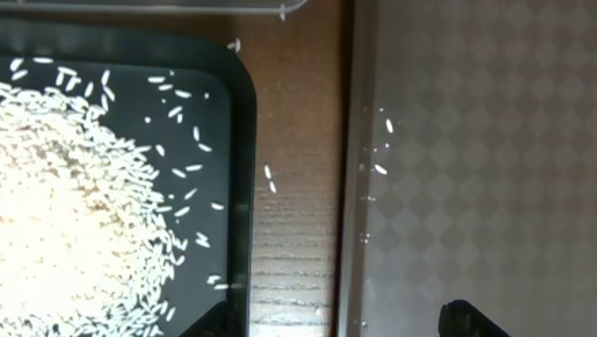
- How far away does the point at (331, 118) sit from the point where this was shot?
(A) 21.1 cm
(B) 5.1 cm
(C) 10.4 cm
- A
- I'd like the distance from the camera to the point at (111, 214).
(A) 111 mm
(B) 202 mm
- B
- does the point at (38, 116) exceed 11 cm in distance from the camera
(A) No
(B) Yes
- B
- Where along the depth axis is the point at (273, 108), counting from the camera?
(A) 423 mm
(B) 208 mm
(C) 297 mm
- B
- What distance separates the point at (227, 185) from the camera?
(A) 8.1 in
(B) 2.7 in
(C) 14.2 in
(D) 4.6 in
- A
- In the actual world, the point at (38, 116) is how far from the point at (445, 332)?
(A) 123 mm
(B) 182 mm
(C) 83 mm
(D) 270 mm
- B
